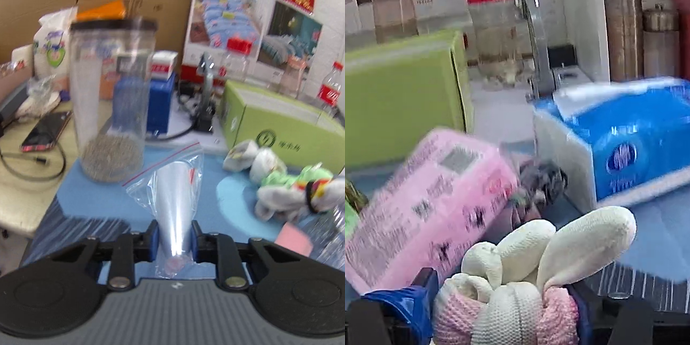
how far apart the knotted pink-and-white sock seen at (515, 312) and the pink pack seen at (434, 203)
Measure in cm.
11.5 centimeters

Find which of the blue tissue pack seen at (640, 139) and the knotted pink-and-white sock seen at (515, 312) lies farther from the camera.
the blue tissue pack

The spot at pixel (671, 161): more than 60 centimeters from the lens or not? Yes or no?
no

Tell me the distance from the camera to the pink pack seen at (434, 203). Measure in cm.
20.7 centimeters

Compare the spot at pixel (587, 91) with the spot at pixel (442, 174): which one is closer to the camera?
the spot at pixel (442, 174)

